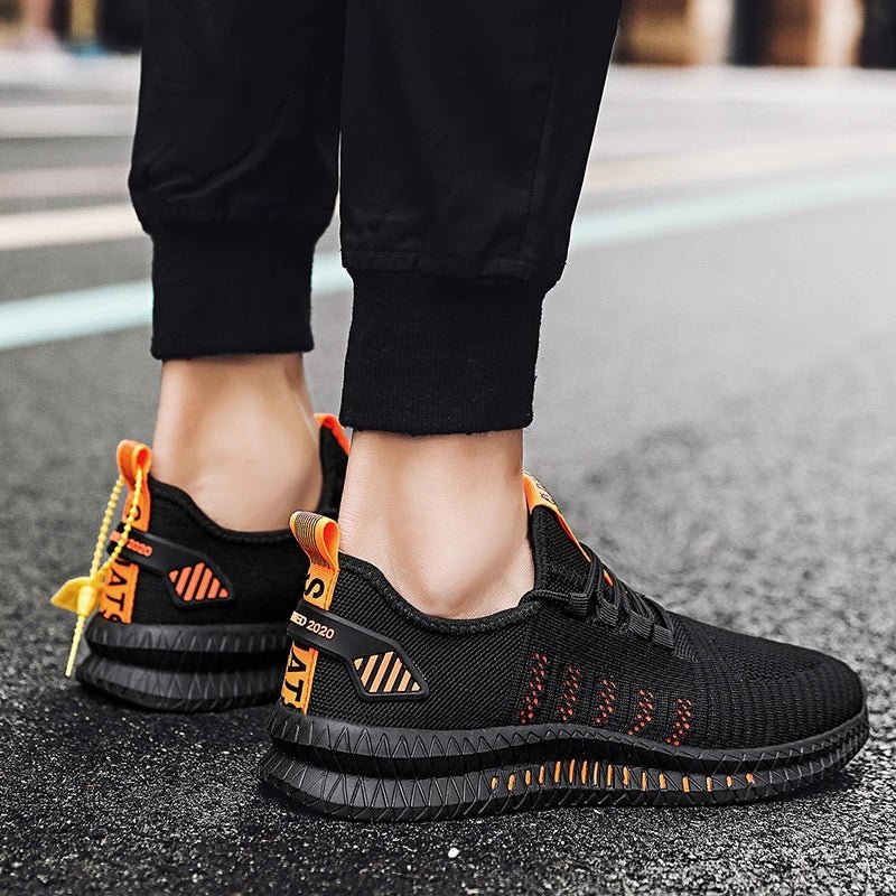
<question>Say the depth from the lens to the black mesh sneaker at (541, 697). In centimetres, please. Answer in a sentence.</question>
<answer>The black mesh sneaker at (541, 697) is at a depth of 90.9cm.</answer>
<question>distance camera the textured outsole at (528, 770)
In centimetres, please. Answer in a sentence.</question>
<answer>In this image, the depth of the textured outsole at (528, 770) is roughly 90.4cm.</answer>
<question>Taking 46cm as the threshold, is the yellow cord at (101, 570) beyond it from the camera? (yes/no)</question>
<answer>Yes.</answer>
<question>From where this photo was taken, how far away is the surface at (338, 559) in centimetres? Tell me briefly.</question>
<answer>The surface at (338, 559) is at a depth of 88.6cm.</answer>
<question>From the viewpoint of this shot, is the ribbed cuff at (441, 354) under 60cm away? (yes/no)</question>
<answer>No.</answer>
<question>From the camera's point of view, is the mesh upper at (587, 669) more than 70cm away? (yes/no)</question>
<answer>Yes.</answer>
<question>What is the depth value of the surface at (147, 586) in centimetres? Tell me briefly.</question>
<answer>The surface at (147, 586) sits 99.9cm from the camera.</answer>
